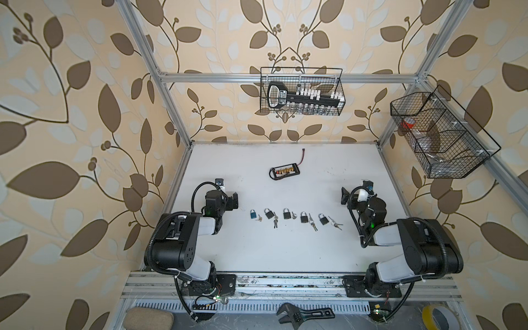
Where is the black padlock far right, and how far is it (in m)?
(324, 220), 0.919 m
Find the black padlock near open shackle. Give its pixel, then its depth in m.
(286, 215), 0.935 m
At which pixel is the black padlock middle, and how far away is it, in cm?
(304, 219), 92.1 cm
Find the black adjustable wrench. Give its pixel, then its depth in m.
(295, 316), 0.682 m
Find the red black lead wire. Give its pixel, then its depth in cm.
(303, 149), 119.4 cm
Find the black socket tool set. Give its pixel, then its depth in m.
(278, 96), 0.864 m
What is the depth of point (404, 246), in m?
0.501
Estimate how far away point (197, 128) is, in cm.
119.9
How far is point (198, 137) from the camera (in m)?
1.249
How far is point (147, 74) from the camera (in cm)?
89.7
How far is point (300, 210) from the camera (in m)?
0.940
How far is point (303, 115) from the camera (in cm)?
112.4
